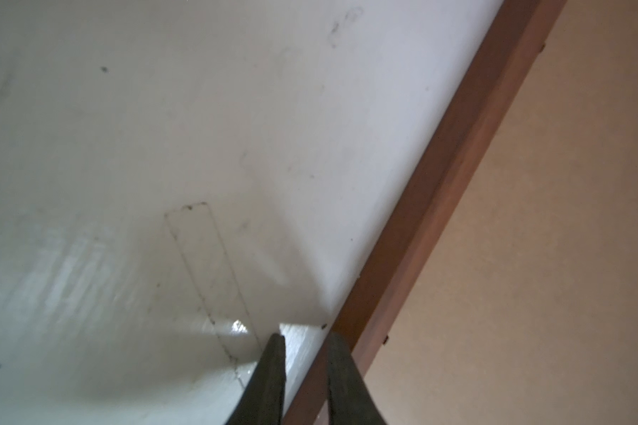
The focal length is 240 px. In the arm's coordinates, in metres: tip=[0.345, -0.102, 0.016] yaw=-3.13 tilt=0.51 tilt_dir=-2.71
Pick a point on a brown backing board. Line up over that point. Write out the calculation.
Brown backing board: pixel (521, 25)
Where the gripper would land: (301, 342)
Offset right in the picture ≈ 0.102 m
Offset up in the picture ≈ 0.120 m
Picture right, in the arm's axes = (cos(yaw), sin(yaw)) = (cos(-3.13), sin(-3.13)) = (-1.000, -0.012)
Picture up, in the arm's axes = (-sin(yaw), cos(yaw)) = (0.012, -1.000)
Move = offset right × picture right + offset up × picture up = 0.102 × (-1.000, -0.012) + 0.120 × (0.012, -1.000) = (-0.101, -0.121) m
Goal = tip + move = (0.345, -0.102) + (-0.101, -0.121) = (0.244, -0.223) m
Length of the move = √((-0.101)² + (-0.121)²) = 0.158 m
Lined up already (within 0.02 m)? 0.158 ≥ 0.02, so no
